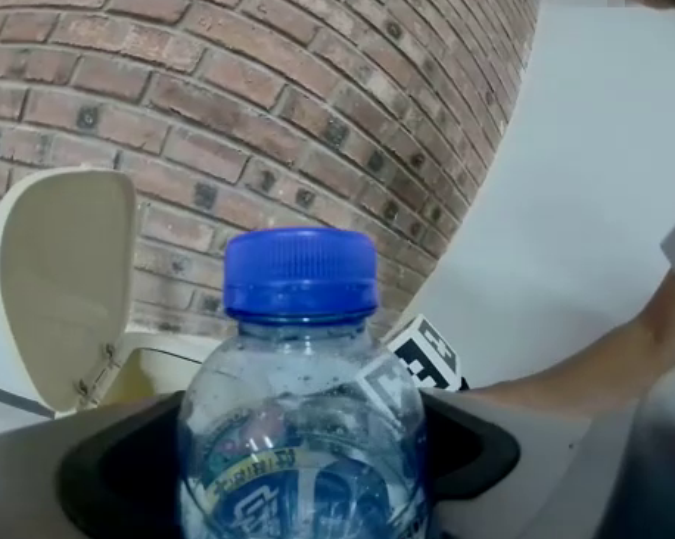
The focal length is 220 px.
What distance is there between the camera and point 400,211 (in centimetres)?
48.5

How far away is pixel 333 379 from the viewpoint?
0.073 metres

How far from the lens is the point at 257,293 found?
74 mm

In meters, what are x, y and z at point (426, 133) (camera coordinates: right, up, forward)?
(0.193, 0.283, 0.428)

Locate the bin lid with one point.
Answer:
(62, 282)

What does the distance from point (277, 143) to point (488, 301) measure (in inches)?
22.90

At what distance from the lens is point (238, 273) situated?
0.252 ft

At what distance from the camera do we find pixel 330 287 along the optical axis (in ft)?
0.251

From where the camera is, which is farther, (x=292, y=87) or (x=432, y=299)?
(x=432, y=299)

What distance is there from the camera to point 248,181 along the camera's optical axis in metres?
0.312

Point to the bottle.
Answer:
(301, 457)

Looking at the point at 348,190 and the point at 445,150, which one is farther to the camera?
the point at 445,150

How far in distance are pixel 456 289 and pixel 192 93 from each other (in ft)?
2.279

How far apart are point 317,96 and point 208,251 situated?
11.97 inches

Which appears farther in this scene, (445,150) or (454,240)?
(454,240)

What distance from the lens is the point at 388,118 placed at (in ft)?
1.229

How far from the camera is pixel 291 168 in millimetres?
335

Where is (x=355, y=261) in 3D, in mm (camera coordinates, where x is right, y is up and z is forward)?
(7, 3, 84)

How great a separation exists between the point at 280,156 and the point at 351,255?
1.001ft
